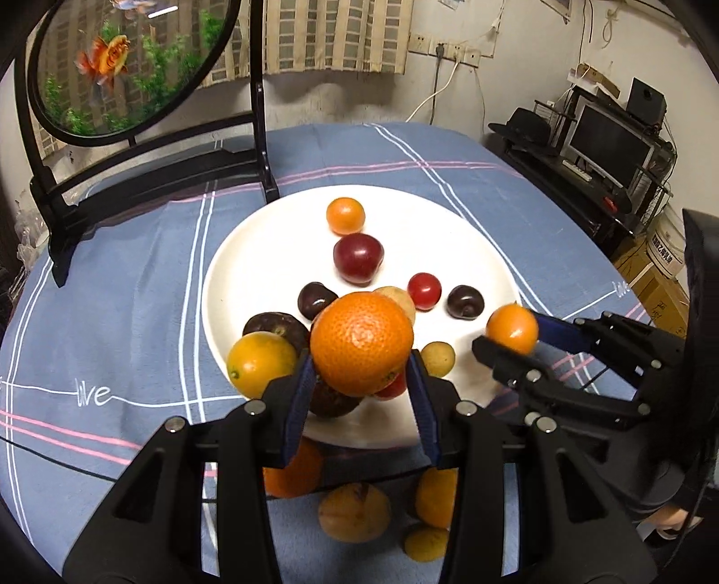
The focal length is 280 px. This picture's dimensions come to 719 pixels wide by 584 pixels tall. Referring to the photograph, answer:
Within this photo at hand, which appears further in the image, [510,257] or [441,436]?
[510,257]

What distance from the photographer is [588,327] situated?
0.12 metres

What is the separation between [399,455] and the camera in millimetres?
151

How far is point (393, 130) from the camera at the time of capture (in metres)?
0.47

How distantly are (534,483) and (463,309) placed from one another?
0.553 feet

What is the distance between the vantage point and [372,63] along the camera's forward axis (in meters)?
0.67

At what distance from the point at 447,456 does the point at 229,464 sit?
0.06m

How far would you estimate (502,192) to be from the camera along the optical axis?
353 mm

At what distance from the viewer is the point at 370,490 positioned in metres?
0.12

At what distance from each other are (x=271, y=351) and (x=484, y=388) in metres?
0.13

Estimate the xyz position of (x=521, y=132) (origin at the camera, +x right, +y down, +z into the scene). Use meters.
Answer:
(0.660, -0.621, 0.855)

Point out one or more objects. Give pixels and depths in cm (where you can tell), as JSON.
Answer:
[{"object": "blue checked cloth", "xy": [135, 279], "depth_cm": 21.6}, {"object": "monitor", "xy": [611, 144]}, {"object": "white plate", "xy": [270, 234], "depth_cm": 24.8}, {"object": "yellow-orange citrus", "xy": [261, 364], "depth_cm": 12.2}]

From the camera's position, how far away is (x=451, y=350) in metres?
0.18

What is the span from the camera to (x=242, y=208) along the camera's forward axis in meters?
0.31

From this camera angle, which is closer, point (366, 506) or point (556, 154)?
point (366, 506)

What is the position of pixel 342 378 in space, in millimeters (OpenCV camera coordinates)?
(-6, 36, 101)

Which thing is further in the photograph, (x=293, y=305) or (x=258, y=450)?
(x=293, y=305)

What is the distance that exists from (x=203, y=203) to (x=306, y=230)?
171 mm
